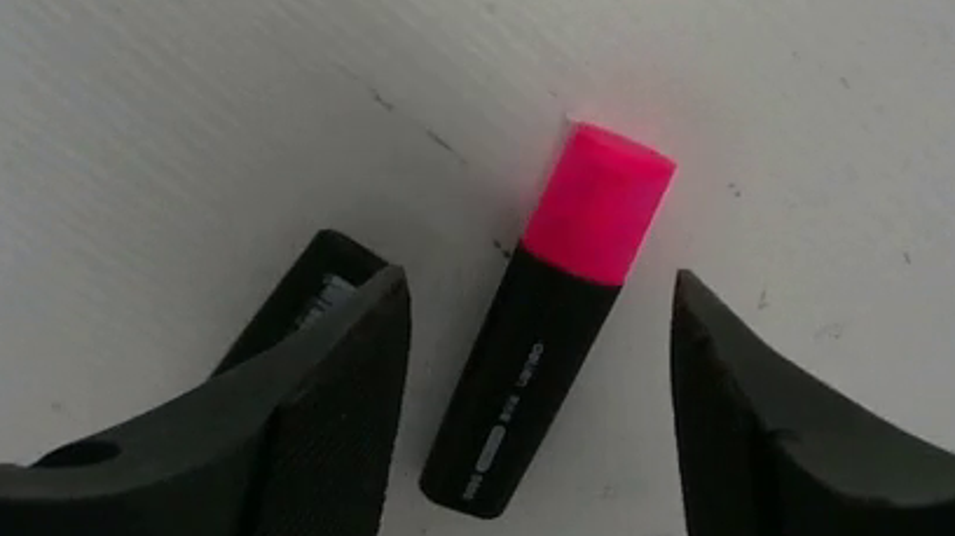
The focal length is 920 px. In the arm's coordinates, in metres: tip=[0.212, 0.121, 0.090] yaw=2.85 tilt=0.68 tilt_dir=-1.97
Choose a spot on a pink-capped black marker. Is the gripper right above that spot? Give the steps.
Pink-capped black marker: pixel (588, 225)
Spot straight below the gripper: (523, 188)
Error right in the picture: about 0.015 m
Error up in the picture: about -0.007 m
Picture right, in the arm's axes = (cos(yaw), sin(yaw)) = (cos(2.85), sin(2.85)) = (-0.958, 0.287)
Picture up, in the arm's axes = (-sin(yaw), cos(yaw)) = (-0.287, -0.958)
Move = error right * picture right + error up * picture up = 0.015 * (-0.958, 0.287) + (-0.007) * (-0.287, -0.958) = (-0.012, 0.011) m
Target = tip + move = (0.212, 0.121) + (-0.012, 0.011) = (0.200, 0.132) m
Length of the move = sqrt((-0.012)^2 + 0.011^2) = 0.016 m
Lined up (within 0.02 m)? 0.016 < 0.02, so yes
